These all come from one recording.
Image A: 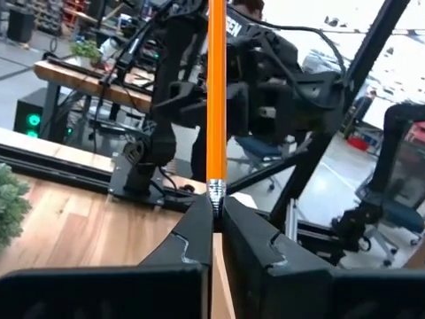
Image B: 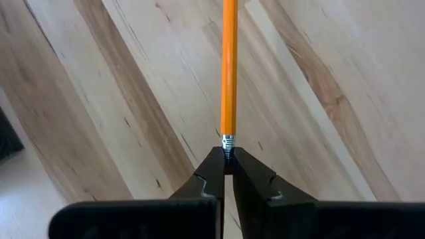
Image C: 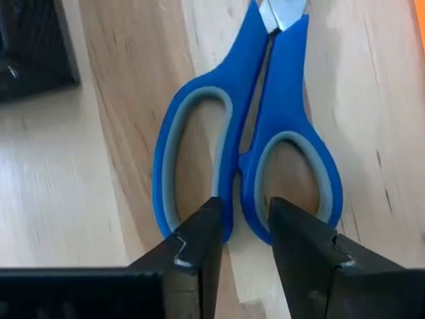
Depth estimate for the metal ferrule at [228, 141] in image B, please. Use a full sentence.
Looking through the camera, the metal ferrule at [228, 141] in image B is about 4.0 inches away.
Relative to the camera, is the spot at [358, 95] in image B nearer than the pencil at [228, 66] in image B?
nope
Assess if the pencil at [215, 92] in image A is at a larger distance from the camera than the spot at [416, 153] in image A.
nope
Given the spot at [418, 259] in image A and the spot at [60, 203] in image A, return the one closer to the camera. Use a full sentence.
Between the spot at [418, 259] in image A and the spot at [60, 203] in image A, the one closer to the camera is the spot at [60, 203] in image A.
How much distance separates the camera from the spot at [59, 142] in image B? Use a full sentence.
The z-distance from the camera to the spot at [59, 142] in image B is 5.4 inches.
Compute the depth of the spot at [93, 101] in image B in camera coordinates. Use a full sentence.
Measured from the camera, the spot at [93, 101] in image B is 5.4 inches away.
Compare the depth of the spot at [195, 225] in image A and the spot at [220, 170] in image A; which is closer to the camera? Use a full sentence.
In the comparison between the spot at [195, 225] in image A and the spot at [220, 170] in image A, the closer to the camera is the spot at [195, 225] in image A.
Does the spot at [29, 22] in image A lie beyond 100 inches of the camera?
yep
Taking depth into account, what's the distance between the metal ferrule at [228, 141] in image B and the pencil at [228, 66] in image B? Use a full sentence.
A straight line from the metal ferrule at [228, 141] in image B to the pencil at [228, 66] in image B would be 1.4 inches long.
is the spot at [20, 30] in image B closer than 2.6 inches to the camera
nope
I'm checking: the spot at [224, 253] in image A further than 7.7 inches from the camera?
nope
